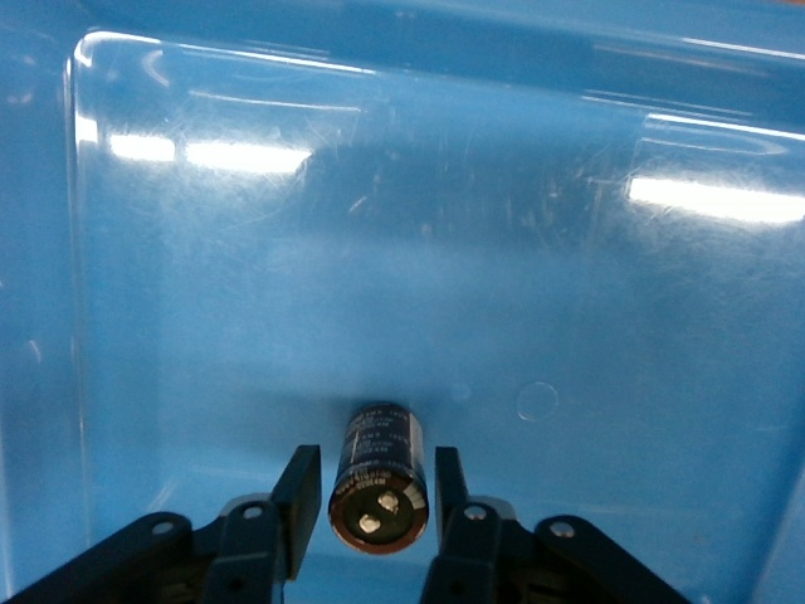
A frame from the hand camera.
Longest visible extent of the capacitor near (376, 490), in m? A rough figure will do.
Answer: 0.05 metres
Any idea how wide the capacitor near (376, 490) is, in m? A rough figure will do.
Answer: 0.03 metres
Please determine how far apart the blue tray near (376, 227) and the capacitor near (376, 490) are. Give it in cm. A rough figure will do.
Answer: 9 centimetres
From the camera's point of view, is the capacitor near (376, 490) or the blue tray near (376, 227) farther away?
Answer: the blue tray
